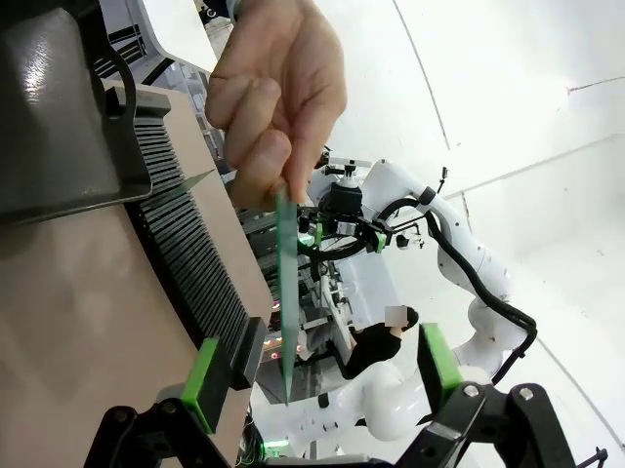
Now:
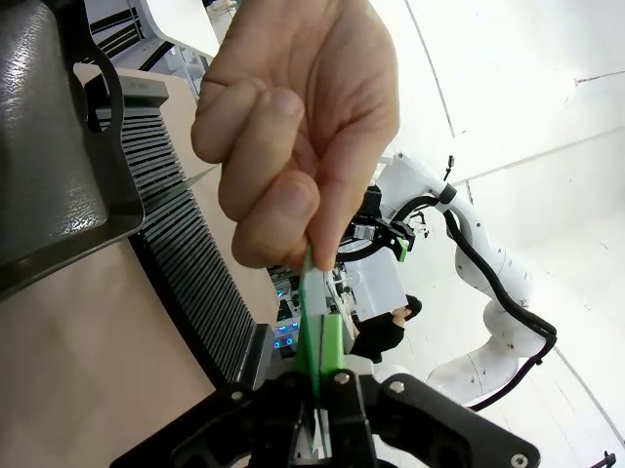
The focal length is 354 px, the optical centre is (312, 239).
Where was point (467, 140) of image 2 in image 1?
[462, 152]
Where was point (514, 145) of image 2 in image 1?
[508, 156]
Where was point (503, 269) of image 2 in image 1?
[482, 265]
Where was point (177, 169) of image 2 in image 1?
[178, 173]
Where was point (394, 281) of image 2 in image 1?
[389, 290]
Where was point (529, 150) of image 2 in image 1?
[524, 160]
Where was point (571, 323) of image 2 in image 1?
[568, 330]
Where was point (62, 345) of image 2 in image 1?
[76, 312]
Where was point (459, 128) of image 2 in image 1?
[454, 140]
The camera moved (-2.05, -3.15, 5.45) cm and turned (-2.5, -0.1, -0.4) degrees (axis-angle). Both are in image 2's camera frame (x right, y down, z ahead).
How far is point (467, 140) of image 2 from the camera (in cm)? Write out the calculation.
Match in image 1: (462, 152)
Lens distortion: too large to triangulate
Depth by eye: about 392.1 cm
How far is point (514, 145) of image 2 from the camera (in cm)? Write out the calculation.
Match in image 1: (508, 156)
Lens distortion: too large to triangulate
Depth by eye: about 388.6 cm
